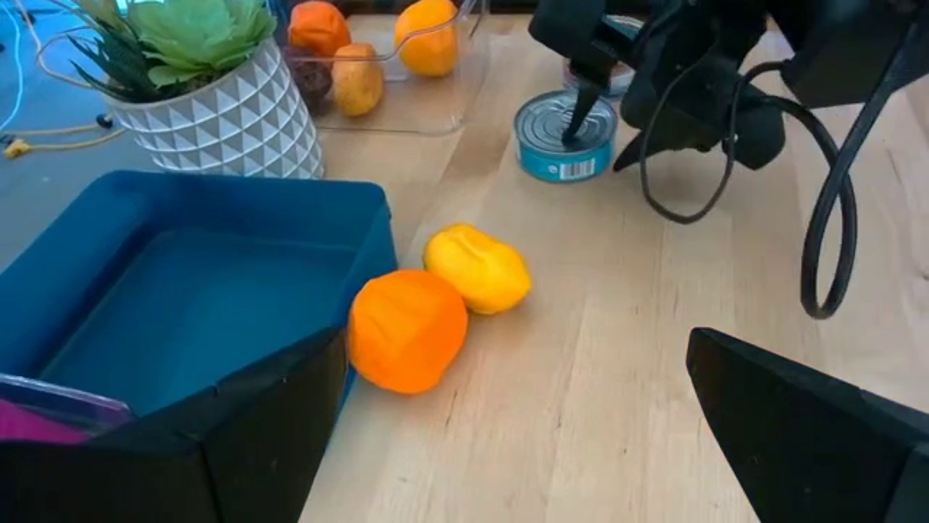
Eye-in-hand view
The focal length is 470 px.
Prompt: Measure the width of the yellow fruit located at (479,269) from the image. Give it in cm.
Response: 4.5

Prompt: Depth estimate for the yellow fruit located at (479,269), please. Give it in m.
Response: 0.313

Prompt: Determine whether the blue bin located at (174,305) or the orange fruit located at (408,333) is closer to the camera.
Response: orange fruit

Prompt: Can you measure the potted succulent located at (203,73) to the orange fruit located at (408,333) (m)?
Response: 0.261

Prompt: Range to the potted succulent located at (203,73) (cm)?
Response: 35.3

